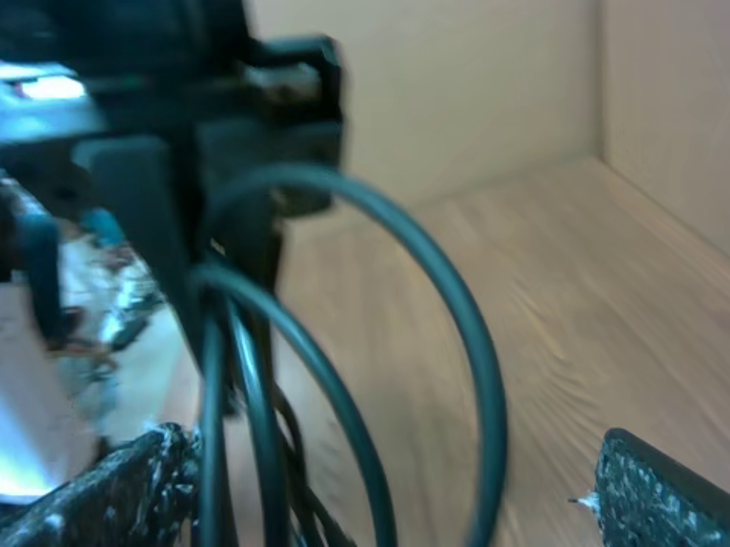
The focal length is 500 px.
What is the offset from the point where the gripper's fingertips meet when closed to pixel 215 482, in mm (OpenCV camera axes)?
(-37, 7, 5)

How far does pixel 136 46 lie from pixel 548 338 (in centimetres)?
56.9

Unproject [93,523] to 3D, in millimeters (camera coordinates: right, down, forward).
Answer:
(-34, 32, 65)

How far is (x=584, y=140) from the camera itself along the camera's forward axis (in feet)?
3.040

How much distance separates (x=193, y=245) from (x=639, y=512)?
0.119m

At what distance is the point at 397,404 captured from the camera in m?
0.592

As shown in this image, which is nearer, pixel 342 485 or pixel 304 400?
pixel 342 485

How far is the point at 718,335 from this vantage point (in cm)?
52.2

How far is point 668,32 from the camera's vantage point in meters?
0.604

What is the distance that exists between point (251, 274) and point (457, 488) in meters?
0.420

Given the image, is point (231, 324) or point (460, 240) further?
point (460, 240)

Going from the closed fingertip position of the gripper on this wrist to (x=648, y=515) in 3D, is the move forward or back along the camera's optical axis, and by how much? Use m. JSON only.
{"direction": "back", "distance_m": 0.021}

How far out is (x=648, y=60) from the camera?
2.185ft

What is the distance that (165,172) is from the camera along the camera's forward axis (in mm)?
132

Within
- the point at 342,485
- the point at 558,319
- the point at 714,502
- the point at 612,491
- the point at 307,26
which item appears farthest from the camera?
the point at 307,26

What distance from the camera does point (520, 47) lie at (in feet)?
2.706

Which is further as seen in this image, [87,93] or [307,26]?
[307,26]

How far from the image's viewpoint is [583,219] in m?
0.776

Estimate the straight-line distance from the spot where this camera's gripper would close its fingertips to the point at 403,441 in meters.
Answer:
0.478

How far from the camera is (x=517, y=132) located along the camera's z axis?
0.911 metres

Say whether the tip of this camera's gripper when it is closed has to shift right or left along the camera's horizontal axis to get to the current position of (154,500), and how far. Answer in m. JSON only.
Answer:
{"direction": "left", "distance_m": 0.040}

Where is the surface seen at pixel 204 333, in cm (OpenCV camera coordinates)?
(-4.2, 1.6, 13.6)

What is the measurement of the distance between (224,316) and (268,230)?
0.086 ft

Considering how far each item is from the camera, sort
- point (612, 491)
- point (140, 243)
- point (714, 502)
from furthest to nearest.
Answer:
point (140, 243) → point (612, 491) → point (714, 502)

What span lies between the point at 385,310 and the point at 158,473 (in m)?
0.668

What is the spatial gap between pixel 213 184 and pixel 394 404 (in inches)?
19.44

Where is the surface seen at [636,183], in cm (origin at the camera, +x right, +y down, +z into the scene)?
(46.0, -15.3, 79.9)
